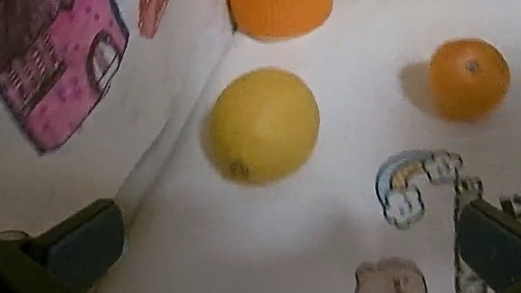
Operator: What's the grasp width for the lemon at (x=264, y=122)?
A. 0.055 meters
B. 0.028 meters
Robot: A. 0.055 meters
